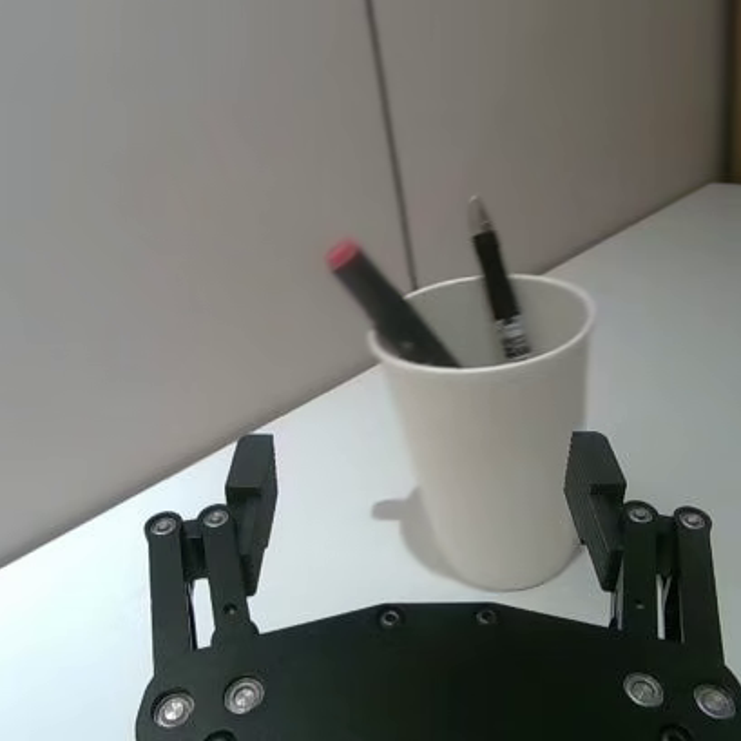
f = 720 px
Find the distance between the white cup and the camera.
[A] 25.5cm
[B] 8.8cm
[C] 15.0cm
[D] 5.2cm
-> A
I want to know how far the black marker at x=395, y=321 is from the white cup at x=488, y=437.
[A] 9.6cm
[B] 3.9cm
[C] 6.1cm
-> C
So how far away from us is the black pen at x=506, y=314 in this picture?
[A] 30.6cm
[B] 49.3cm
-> A
